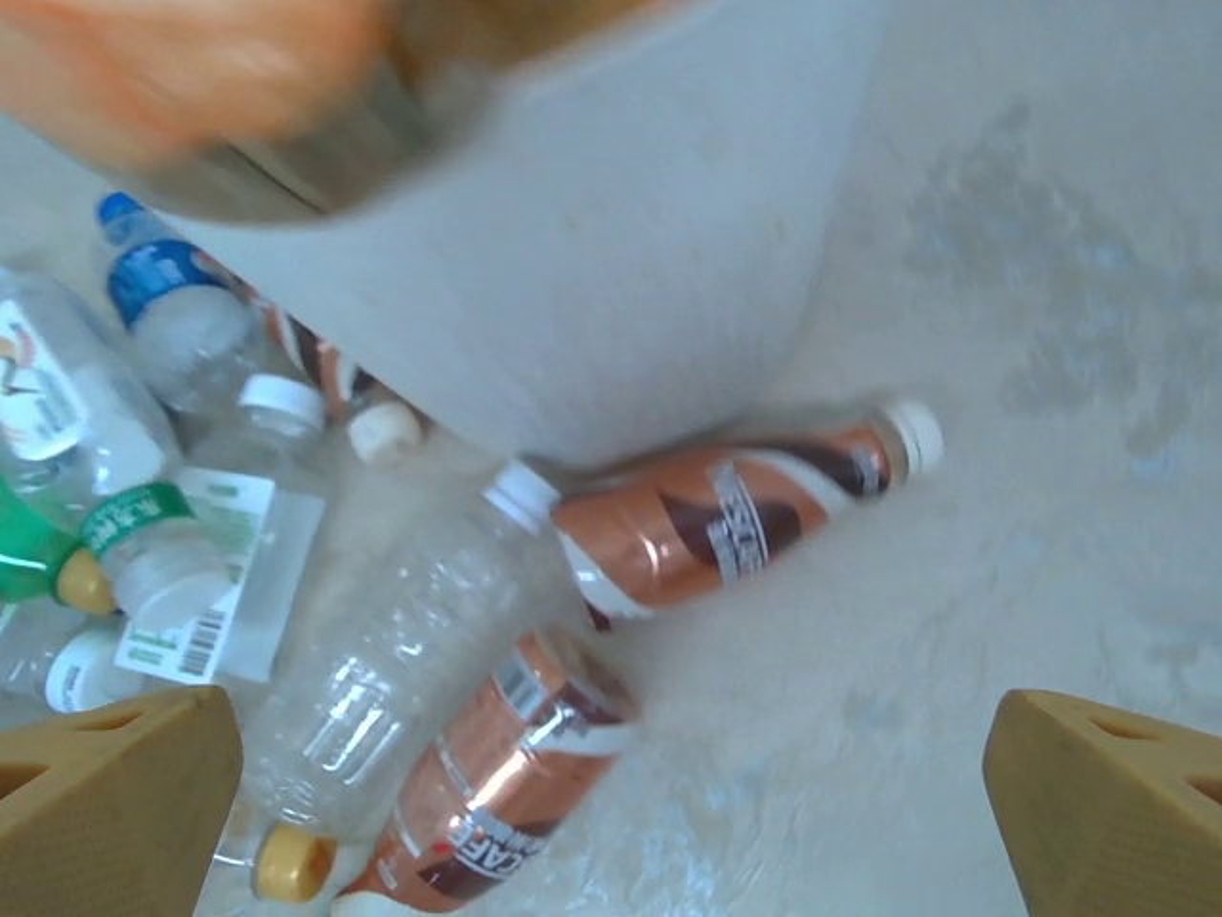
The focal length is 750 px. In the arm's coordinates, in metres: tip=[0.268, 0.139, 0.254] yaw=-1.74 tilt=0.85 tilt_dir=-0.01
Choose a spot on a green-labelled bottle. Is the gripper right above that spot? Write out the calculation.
Green-labelled bottle: pixel (44, 562)
Going straight down, the gripper lands at: (718, 741)
Error right in the picture ≈ -0.280 m
Error up in the picture ≈ 0.071 m
Picture right, in the arm's axes = (cos(yaw), sin(yaw)) = (cos(-1.74), sin(-1.74)) = (-0.168, -0.986)
Picture up, in the arm's axes = (-sin(yaw), cos(yaw)) = (0.986, -0.168)
Move = error right * picture right + error up * picture up = -0.280 * (-0.168, -0.986) + 0.071 * (0.986, -0.168) = (0.117, 0.264) m
New position = tip + move = (0.268, 0.139) + (0.117, 0.264) = (0.385, 0.403) m
Length of the move = sqrt(0.117^2 + 0.264^2) = 0.289 m
Lined up (within 0.02 m)? 0.289 >= 0.02, so no
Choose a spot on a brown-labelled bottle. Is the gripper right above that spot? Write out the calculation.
Brown-labelled bottle: pixel (701, 516)
Going straight down, the gripper lands at: (718, 741)
Error right in the picture ≈ 0.001 m
Error up in the picture ≈ 0.078 m
Picture right, in the arm's axes = (cos(yaw), sin(yaw)) = (cos(-1.74), sin(-1.74)) = (-0.168, -0.986)
Picture up, in the arm's axes = (-sin(yaw), cos(yaw)) = (0.986, -0.168)
Move = error right * picture right + error up * picture up = 0.001 * (-0.168, -0.986) + 0.078 * (0.986, -0.168) = (0.077, -0.014) m
New position = tip + move = (0.268, 0.139) + (0.077, -0.014) = (0.345, 0.125) m
Length of the move = sqrt(0.077^2 + (-0.014)^2) = 0.078 m
Lined up (within 0.02 m)? 0.078 >= 0.02, so no
